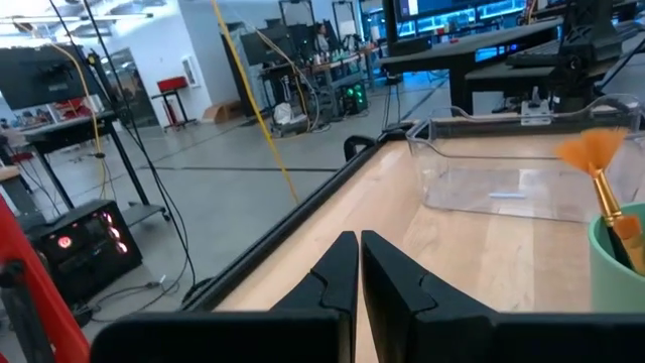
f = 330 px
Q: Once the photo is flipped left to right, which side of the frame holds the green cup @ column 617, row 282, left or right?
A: Left
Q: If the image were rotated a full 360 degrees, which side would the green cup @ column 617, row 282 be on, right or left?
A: Right
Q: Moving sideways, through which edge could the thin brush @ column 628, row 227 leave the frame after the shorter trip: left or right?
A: Right
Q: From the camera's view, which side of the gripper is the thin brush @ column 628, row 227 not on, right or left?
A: Left
